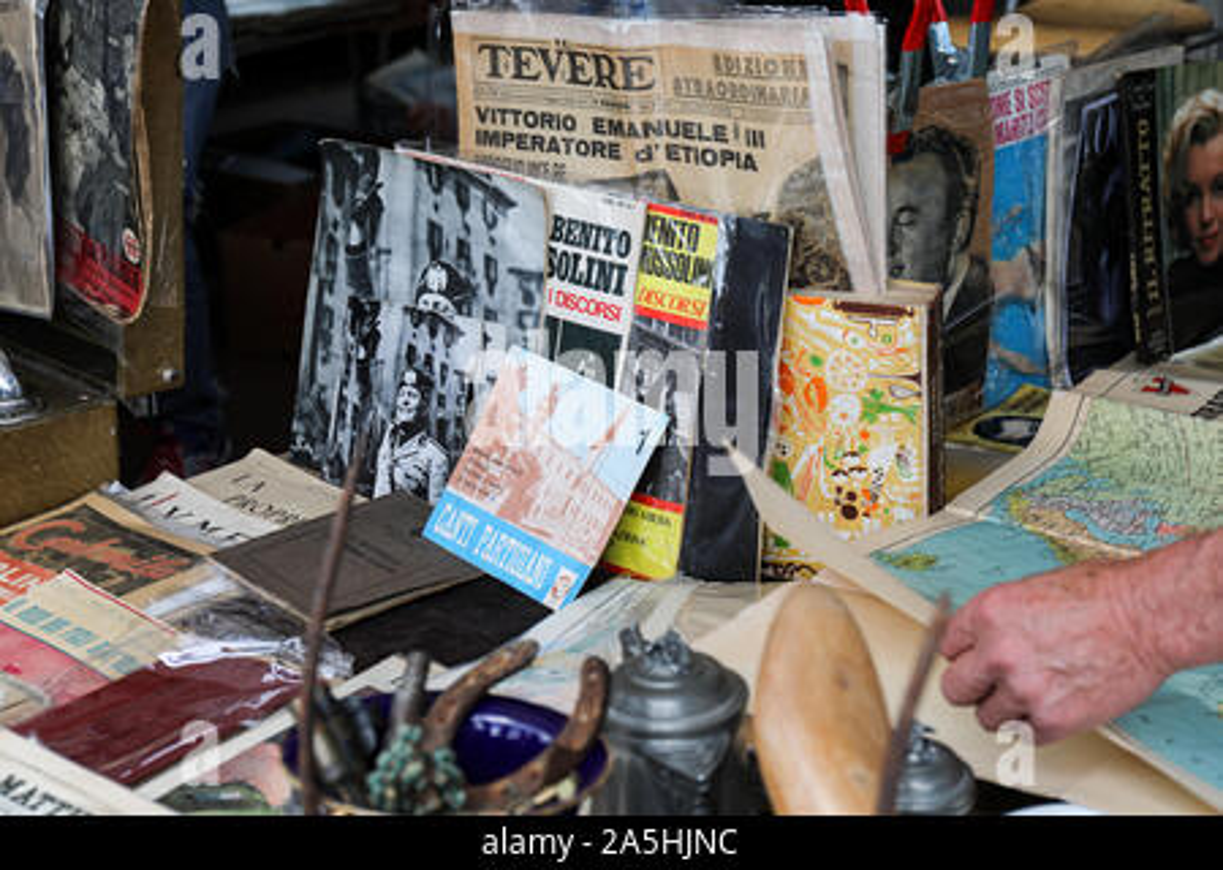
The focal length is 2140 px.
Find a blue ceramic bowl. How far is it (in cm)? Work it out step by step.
Location: (493, 746)
Edge pixels: (286, 735), (607, 751)
Size in pixels = √((607 - 286)² + (751 - 735)²) = 321 px
Physical size ≈ 21.3 cm
Distance from the camera = focal length × physical size / size in pixels = 2140 × 21.3 / 321 = 142.0 cm
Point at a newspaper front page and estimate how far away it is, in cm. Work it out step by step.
Location: (675, 120)
Edge pixels: (457, 50), (854, 180)
Size in pixels = √((854 - 457)² + (180 - 50)²) = 418 px
Physical size ≈ 37.6 cm
Distance from the camera = focal length × physical size / size in pixels = 2140 × 37.6 / 418 = 192.5 cm
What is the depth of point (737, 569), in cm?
189.3
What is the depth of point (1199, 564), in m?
1.561
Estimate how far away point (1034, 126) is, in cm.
217.0
